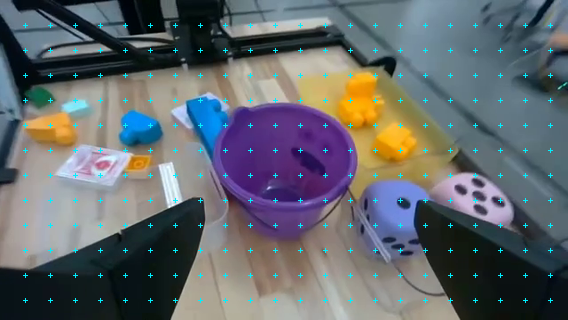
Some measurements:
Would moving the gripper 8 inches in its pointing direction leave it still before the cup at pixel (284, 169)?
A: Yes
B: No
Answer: A
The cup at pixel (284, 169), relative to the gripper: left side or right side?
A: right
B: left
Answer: B
